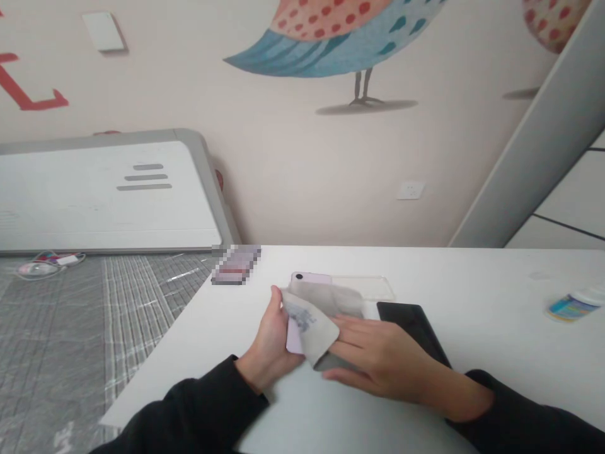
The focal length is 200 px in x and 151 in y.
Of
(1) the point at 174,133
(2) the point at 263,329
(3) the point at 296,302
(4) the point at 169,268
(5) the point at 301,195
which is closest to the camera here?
(2) the point at 263,329

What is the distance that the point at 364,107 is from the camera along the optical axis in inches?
25.93

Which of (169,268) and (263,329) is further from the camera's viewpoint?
(169,268)

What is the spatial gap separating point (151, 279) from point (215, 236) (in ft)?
1.00

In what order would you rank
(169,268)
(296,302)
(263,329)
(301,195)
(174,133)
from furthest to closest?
(301,195)
(169,268)
(174,133)
(296,302)
(263,329)

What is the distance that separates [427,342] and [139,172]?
919mm

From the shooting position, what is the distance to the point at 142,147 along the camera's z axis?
23.23 inches

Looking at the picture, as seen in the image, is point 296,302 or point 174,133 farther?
point 174,133

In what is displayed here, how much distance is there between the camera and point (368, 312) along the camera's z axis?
35.5 cm

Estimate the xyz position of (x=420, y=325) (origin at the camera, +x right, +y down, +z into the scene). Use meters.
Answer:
(0.186, 0.209, 0.332)

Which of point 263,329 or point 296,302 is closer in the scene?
point 263,329

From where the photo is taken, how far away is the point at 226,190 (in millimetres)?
856

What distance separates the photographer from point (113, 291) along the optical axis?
63.1cm

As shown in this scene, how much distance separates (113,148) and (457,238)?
1.41 m

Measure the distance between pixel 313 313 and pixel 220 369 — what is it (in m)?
0.14

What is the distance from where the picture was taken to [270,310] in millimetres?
270

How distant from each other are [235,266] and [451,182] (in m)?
1.03

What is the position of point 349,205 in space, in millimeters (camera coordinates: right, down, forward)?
(215, -135, 962)

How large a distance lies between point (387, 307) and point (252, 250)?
35.0cm

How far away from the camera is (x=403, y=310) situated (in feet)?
1.17

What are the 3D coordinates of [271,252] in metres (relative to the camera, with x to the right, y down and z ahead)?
(-0.085, 0.089, 0.529)

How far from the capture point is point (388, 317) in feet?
1.13

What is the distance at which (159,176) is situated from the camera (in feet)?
2.07
